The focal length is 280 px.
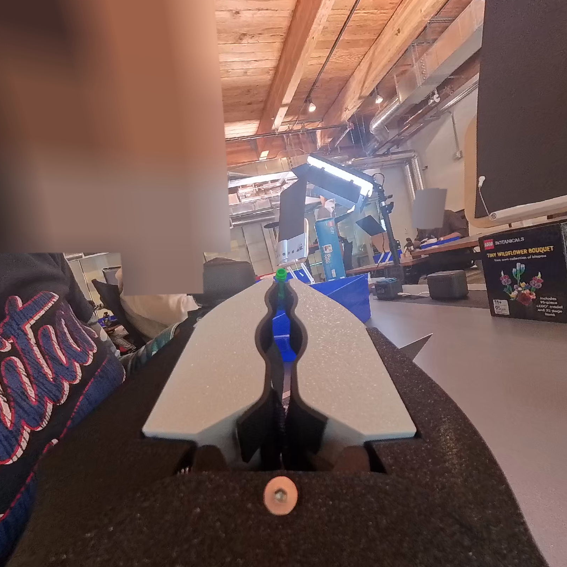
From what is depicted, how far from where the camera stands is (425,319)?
0.540 meters

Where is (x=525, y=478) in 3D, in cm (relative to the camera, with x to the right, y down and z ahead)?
(14.9, 12.0, 16.5)

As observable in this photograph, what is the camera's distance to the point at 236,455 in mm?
71

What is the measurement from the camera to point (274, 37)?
3.327 m

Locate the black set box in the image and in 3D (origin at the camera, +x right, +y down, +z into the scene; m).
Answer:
[548, 272], at (0.354, -0.012, 0.377)

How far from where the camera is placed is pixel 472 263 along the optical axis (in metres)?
2.922

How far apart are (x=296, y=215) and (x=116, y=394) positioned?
5.059 feet

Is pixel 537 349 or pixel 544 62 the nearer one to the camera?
pixel 537 349

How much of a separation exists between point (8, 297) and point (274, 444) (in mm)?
255

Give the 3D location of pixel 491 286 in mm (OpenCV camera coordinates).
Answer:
(338, 8, 456)

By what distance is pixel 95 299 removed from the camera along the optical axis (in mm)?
3176

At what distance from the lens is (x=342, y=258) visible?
106.1 cm

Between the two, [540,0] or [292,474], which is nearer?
[292,474]

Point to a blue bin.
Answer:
[343,296]

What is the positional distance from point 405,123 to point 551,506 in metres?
5.478

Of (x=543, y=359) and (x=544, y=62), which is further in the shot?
(x=544, y=62)

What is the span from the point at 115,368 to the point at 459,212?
3.501m

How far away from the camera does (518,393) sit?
0.815ft

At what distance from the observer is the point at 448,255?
2.201 m
